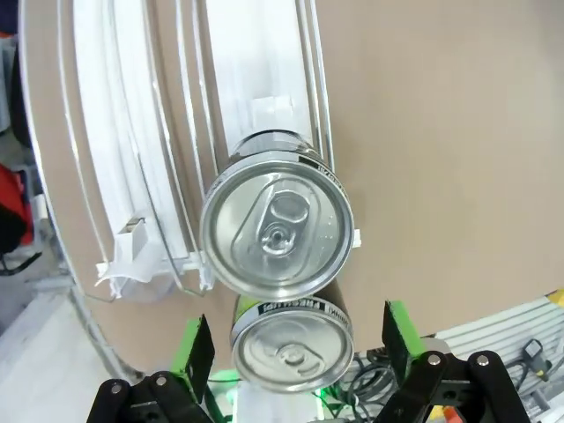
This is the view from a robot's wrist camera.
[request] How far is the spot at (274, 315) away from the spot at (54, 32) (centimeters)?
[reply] 29.4 centimetres
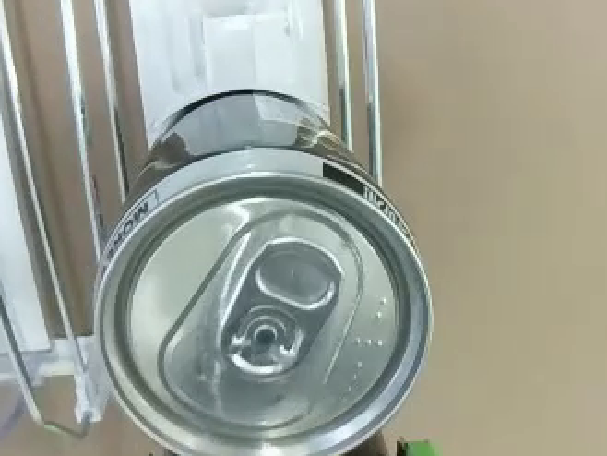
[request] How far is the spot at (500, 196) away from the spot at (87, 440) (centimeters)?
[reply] 20.7 centimetres
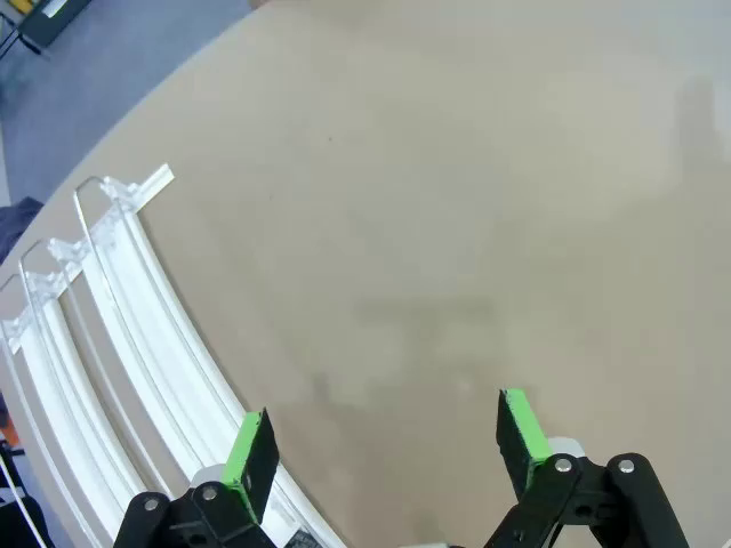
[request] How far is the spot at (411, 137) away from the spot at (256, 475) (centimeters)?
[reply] 22.8 centimetres
